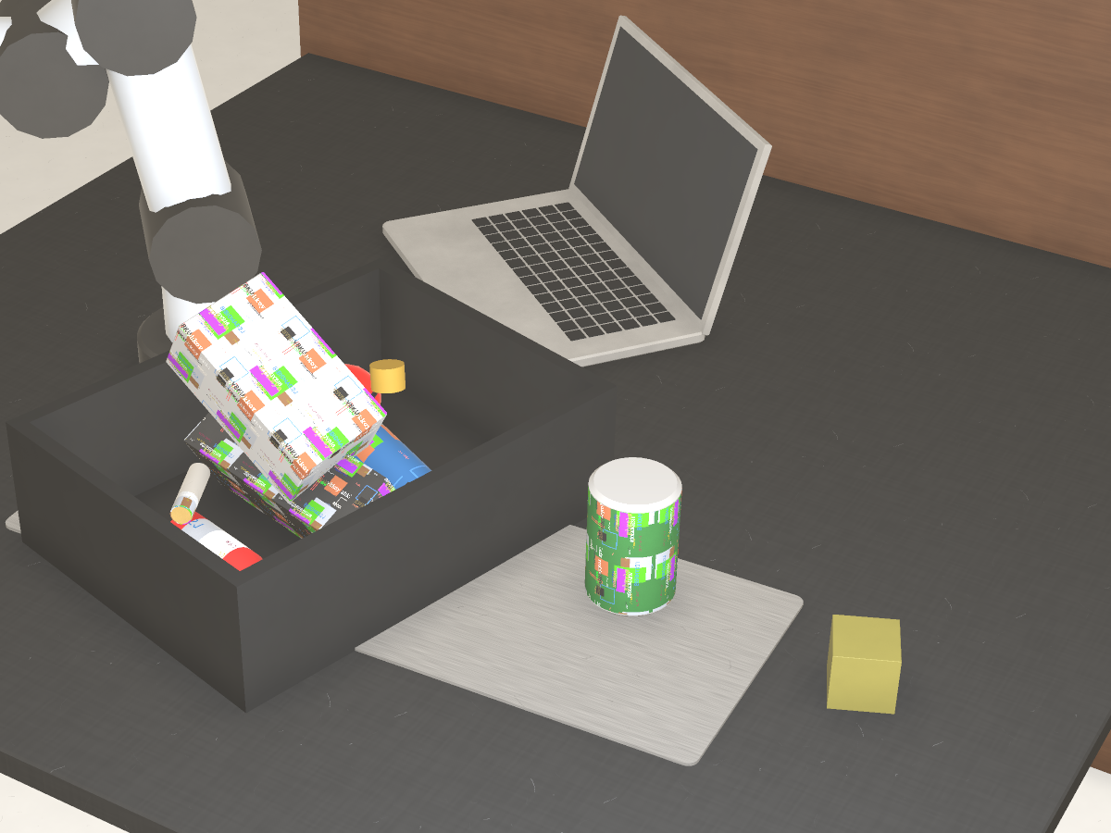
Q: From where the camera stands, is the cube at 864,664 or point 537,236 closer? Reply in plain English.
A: Going with the cube at 864,664.
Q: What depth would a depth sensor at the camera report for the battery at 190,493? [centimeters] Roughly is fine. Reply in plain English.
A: Around 179 cm.
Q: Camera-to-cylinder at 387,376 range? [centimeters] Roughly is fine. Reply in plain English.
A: 187 cm or so.
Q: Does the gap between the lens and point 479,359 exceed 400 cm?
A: no
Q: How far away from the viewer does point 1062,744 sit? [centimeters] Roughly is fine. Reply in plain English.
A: It's 165 cm away.
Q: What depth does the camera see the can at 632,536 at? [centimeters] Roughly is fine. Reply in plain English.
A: Maybe 171 cm.
